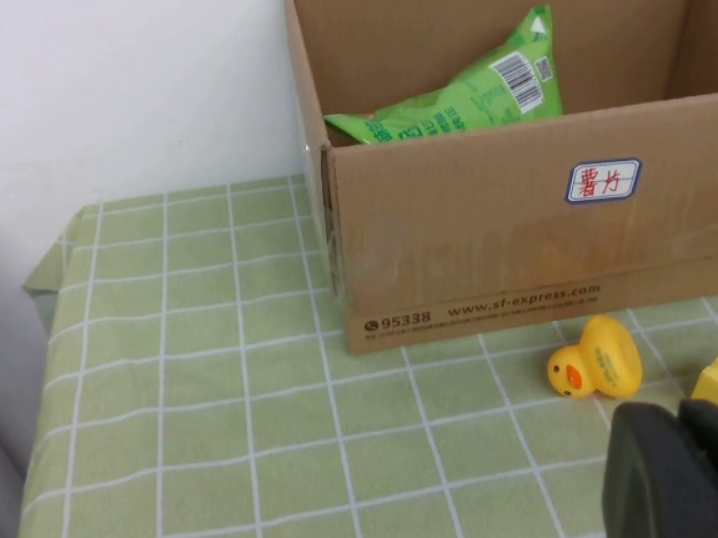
In this image, the depth of the yellow rubber duck located at column 596, row 358 is roughly 42 centimetres.
In this image, the depth of pixel column 658, row 288 is roughly 48 centimetres.
In this image, the depth of pixel column 570, row 230 is roughly 42 centimetres.
In this image, the depth of pixel column 68, row 391 is roughly 46 centimetres.
In this image, the depth of pixel column 495, row 362 is roughly 46 centimetres.
In this image, the depth of pixel column 367, row 496 is roughly 40 centimetres.
The picture puts pixel column 398, row 398 at a depth of 45 centimetres.
Seen from the camera, pixel column 195, row 487 lies at a depth of 41 centimetres.
